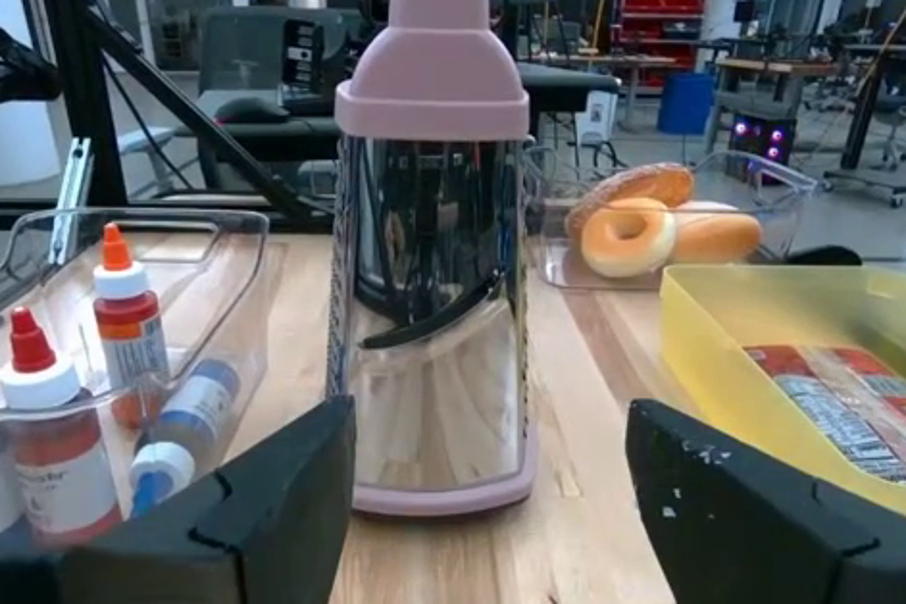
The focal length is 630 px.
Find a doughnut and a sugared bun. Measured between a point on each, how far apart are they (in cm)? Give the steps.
Doughnut: at (629, 227), depth: about 60.6 cm
Sugared bun: at (662, 181), depth: about 62.1 cm
Difference in the image plane: about 6.1 cm
Depth difference = 62.1 - 60.6 = 1.5 cm
Distance = sqrt(difference in the image plane^2 + depth difference^2) = sqrt(6.1^2 + 1.5^2) = 6.3 cm
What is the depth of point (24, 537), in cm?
27.6
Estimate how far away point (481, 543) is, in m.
0.308
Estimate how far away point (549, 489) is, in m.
0.346
